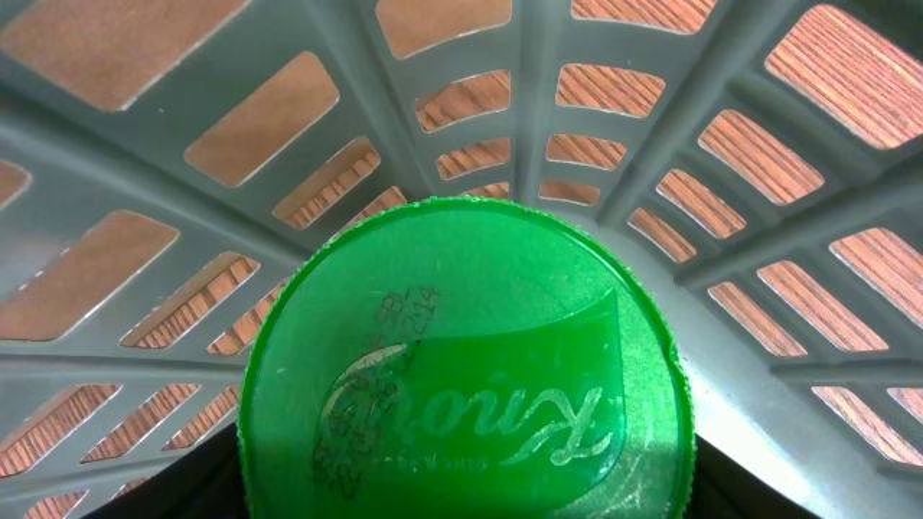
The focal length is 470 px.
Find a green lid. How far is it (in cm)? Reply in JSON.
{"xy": [462, 359], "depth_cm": 6.5}
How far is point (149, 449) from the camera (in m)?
0.115
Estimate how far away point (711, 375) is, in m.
0.138
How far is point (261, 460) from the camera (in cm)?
6.3
